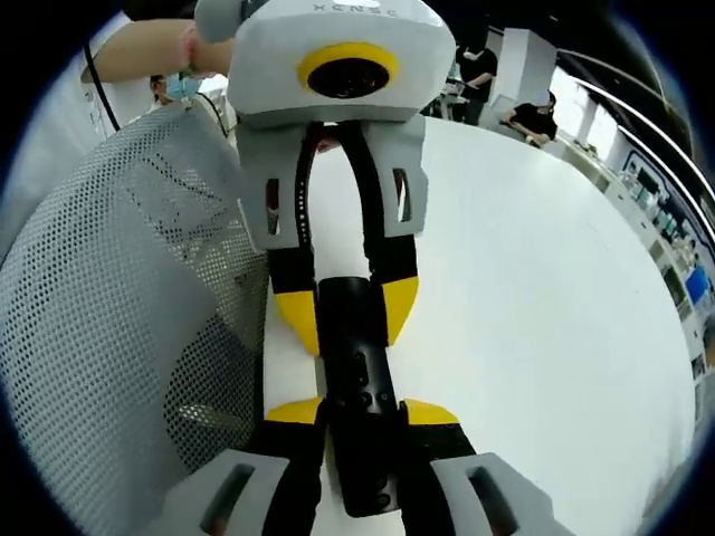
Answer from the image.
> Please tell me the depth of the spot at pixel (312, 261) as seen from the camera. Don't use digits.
one hundred thirty-three millimetres
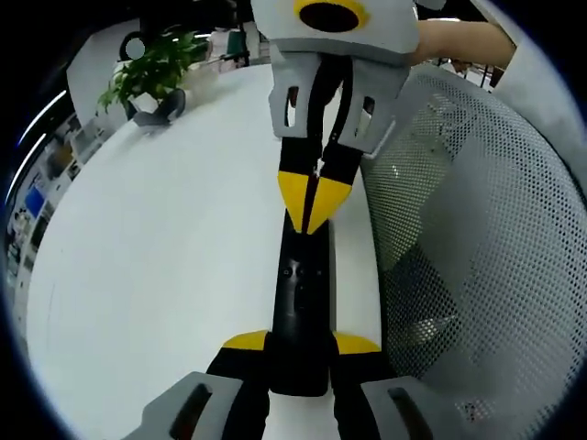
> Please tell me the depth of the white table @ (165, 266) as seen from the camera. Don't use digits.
one hundred fifty-eight millimetres
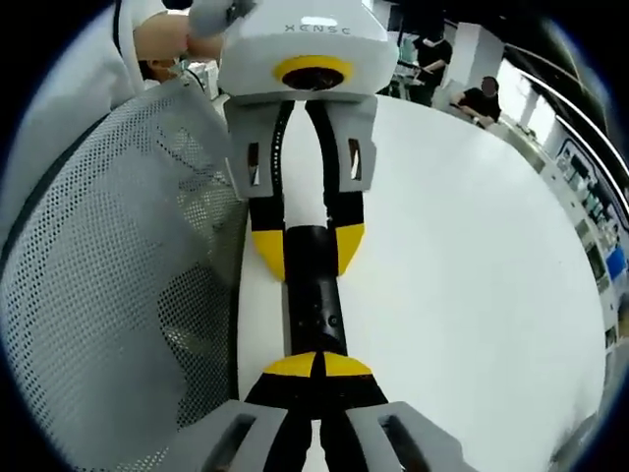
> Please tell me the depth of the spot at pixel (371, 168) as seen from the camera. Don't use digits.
one hundred thirty-one millimetres
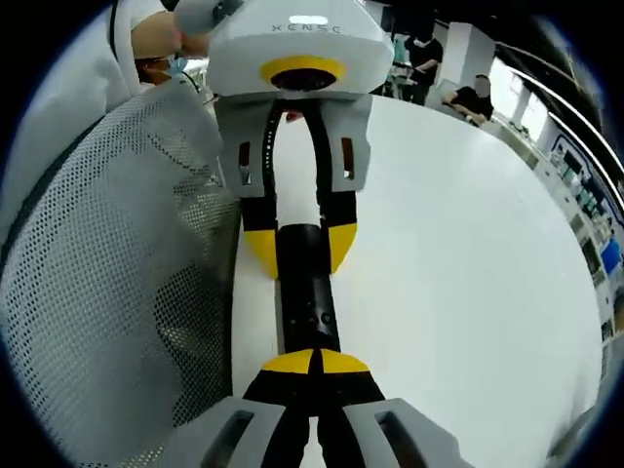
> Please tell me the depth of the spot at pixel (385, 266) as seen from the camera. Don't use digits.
one hundred eighty-four millimetres
